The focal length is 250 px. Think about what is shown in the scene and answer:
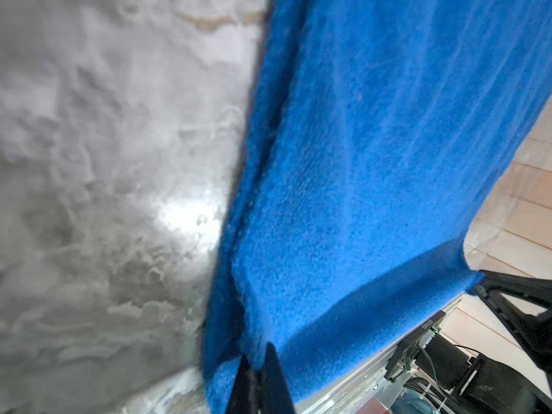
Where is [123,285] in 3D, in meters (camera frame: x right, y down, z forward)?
(-0.037, 0.018, 0.057)

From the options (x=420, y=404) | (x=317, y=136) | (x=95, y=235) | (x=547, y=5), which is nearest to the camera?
(x=95, y=235)

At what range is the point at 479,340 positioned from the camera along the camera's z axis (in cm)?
63.7

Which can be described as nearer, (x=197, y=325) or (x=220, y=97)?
(x=220, y=97)

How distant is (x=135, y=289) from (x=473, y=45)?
0.136 meters

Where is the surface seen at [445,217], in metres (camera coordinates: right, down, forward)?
(0.126, 0.008, 0.195)

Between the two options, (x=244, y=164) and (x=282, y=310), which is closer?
(x=244, y=164)

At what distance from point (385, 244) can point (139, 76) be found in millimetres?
132

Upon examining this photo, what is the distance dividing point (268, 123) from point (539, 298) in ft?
0.886

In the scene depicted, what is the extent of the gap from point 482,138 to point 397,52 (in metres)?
0.127

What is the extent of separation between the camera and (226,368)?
0.292 ft

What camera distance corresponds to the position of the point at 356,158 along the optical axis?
0.279ft

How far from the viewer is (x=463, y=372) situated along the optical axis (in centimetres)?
37.6

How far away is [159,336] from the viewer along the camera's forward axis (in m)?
0.071

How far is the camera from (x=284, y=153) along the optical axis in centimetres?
6.8

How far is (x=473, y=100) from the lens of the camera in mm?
119

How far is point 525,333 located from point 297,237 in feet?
0.862

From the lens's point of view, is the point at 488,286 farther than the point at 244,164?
Yes

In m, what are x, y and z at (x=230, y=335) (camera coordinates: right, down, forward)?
(-0.017, 0.044, 0.088)

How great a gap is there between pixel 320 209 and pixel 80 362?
7.9 centimetres

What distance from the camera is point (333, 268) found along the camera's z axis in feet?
0.360

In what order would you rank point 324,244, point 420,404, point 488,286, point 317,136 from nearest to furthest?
point 317,136, point 324,244, point 488,286, point 420,404

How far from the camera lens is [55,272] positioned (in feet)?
0.153
